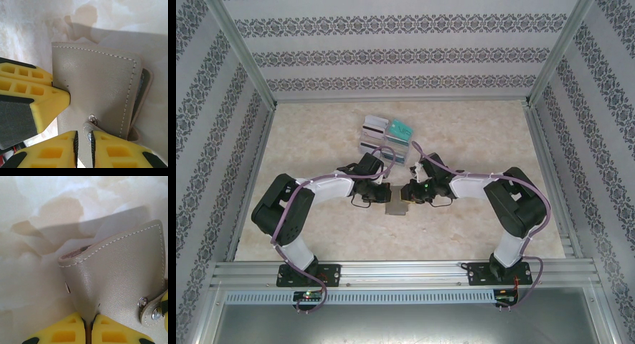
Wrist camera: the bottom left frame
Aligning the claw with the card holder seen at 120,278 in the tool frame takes 0.019 metres to the right and 0.028 metres up.
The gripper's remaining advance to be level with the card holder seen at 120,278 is 0.007 metres.
